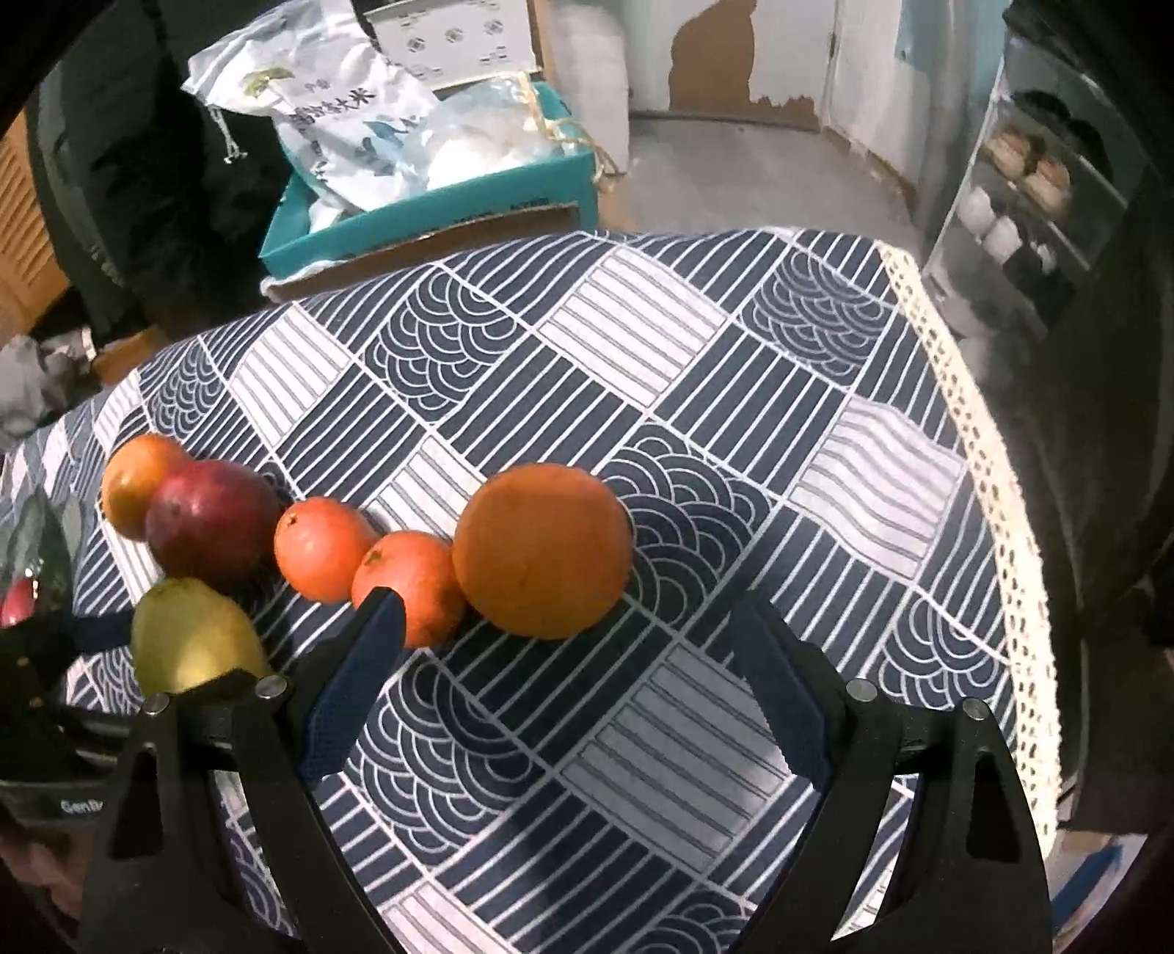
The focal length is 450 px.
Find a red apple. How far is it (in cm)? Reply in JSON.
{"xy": [213, 514], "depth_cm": 15.3}
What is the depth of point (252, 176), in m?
0.370
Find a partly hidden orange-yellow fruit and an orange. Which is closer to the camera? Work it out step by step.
Partly hidden orange-yellow fruit: at (544, 538), depth ≈ 13.7 cm
Orange: at (323, 538), depth ≈ 15.7 cm
Compare the depths: 13.7 < 15.7
Answer: partly hidden orange-yellow fruit
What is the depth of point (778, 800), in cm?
12.5
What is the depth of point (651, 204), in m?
0.886
